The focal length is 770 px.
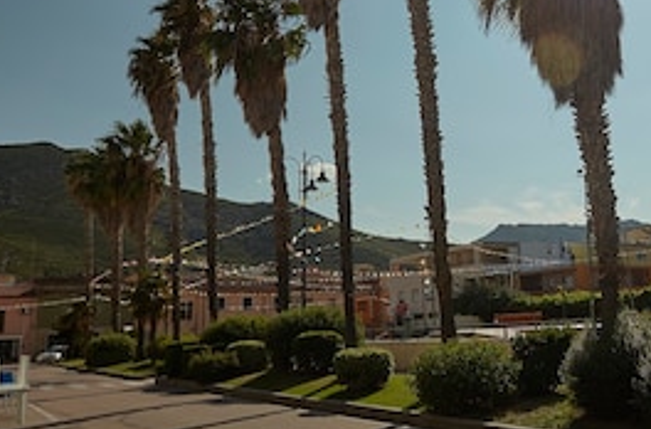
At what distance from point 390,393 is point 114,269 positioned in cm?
3489

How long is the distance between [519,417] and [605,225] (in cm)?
396

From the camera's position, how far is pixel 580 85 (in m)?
14.5

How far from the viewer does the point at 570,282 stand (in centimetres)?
7238

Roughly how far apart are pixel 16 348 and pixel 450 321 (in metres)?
57.7

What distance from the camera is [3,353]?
69833 millimetres

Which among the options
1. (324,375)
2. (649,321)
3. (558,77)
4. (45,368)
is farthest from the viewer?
(45,368)

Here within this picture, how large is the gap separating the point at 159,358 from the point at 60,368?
695 inches

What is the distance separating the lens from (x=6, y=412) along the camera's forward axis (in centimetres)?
2255

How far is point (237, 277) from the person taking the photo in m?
68.1

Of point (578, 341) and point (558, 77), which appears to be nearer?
point (578, 341)

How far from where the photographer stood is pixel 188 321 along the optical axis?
70541mm

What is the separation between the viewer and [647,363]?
33.3 ft

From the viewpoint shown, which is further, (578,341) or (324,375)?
(324,375)

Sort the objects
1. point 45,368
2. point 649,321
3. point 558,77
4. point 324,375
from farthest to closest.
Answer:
point 45,368 > point 324,375 > point 558,77 > point 649,321

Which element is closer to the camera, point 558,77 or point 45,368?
point 558,77

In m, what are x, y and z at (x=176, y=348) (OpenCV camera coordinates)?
(-5.23, 4.97, 30.94)

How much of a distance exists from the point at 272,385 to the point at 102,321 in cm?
5419

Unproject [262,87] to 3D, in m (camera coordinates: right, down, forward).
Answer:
(-2.20, -4.91, 30.91)

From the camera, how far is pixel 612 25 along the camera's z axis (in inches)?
576

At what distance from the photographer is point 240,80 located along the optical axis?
103 feet

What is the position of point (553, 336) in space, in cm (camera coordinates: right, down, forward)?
(441, 238, 1447)

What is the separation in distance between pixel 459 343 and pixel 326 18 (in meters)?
14.1
